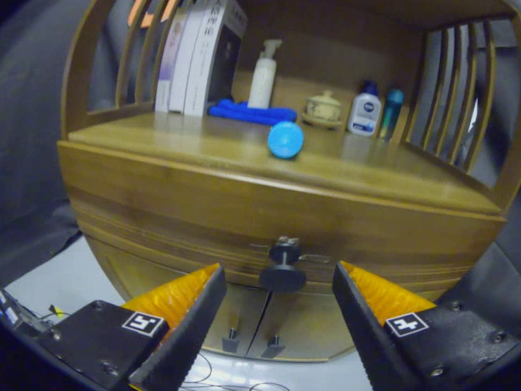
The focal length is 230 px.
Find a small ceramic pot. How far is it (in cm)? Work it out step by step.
Position in the image: (323, 109)
Edge pixels: (305, 105), (343, 112)
Size in the image = sqrt((343 - 305)**2 + (112 - 105)**2) = 39 px
True size ~ 7.9 cm
Depth = focal length * true size / size in the image = 230 * 7.9 / 39 = 46.6 cm
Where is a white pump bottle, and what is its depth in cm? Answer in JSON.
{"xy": [264, 74], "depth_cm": 42.6}
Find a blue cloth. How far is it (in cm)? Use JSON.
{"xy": [249, 112], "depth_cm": 38.1}
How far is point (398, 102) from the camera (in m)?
0.454
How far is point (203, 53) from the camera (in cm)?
31.2
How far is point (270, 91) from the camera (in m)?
0.447
